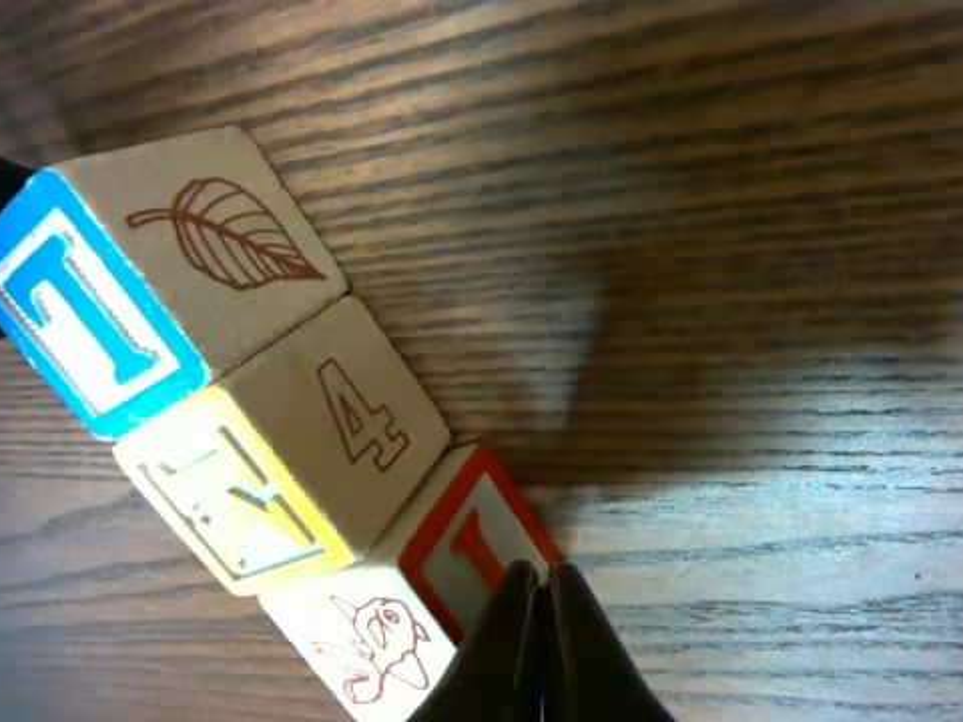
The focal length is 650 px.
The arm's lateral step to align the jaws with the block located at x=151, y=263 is 4.6 centimetres left.
